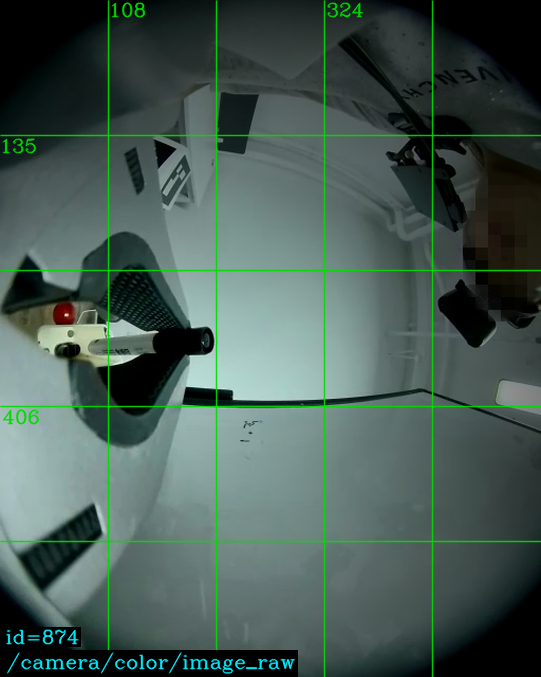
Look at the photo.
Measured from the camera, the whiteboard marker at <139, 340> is 0.10 m away.
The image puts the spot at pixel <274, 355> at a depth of 1.49 m.
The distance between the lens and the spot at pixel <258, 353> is 1.45 m.
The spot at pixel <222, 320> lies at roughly 1.36 m from the camera.
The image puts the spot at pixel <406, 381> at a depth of 1.98 m.
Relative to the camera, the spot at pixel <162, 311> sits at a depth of 0.08 m.
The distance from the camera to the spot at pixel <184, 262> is 1.26 m.
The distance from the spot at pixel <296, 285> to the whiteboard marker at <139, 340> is 1.54 m.
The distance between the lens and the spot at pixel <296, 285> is 1.51 m.
